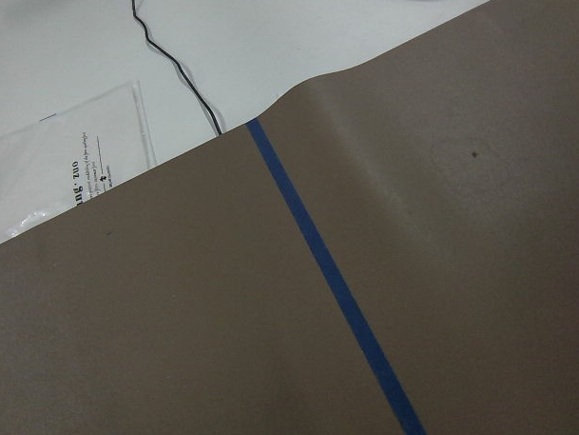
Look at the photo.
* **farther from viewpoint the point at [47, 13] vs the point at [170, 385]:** point at [47, 13]
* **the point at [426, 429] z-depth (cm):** 22.8
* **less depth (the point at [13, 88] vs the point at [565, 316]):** point at [565, 316]
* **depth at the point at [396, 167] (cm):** 30.4
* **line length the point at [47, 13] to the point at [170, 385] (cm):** 66.7
